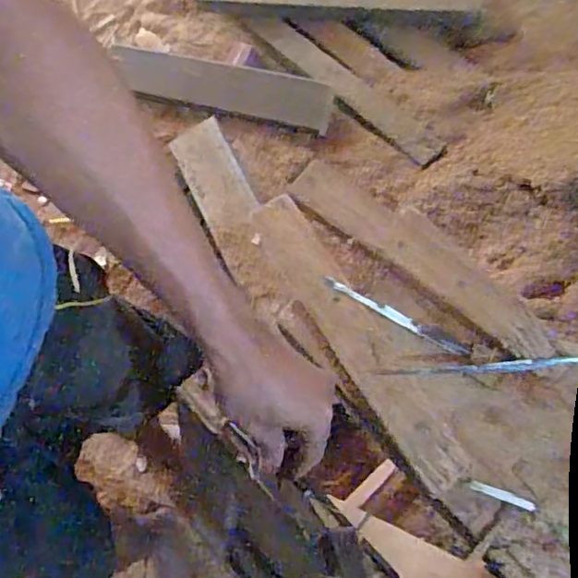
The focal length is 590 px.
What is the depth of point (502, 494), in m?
0.411
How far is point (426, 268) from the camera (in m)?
0.443
